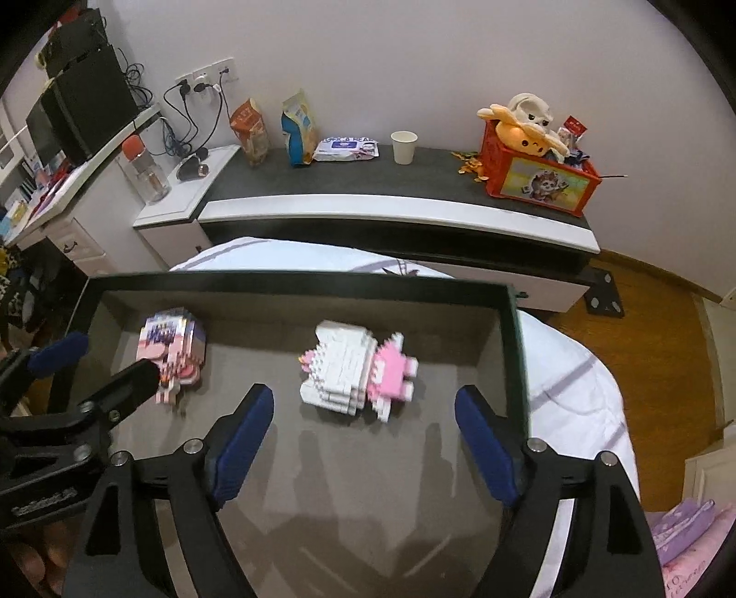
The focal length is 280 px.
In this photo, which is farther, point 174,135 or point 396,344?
point 174,135

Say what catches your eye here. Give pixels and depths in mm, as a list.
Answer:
- white bedsheet (584,395): 137 mm

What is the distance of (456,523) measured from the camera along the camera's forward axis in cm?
11.3

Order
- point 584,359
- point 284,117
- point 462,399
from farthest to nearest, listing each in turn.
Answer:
point 284,117 > point 584,359 > point 462,399

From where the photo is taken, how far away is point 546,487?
5.4cm

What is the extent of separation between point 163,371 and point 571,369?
10.14 inches

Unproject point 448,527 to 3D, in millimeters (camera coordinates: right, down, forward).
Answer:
(45, 111, 112)

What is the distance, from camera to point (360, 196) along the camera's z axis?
2.241 feet

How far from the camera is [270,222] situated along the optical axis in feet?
2.289

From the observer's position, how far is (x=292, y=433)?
0.466 ft

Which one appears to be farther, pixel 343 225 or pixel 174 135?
pixel 174 135

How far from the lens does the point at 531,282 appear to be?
2.421 ft

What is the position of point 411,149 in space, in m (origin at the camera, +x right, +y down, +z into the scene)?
(0.138, -0.472, 0.702)

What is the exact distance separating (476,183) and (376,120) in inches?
14.49

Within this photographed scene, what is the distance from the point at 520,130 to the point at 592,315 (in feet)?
2.822

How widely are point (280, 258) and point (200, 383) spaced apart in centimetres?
10.6

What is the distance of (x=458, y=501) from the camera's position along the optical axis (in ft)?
0.390

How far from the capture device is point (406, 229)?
26.26 inches
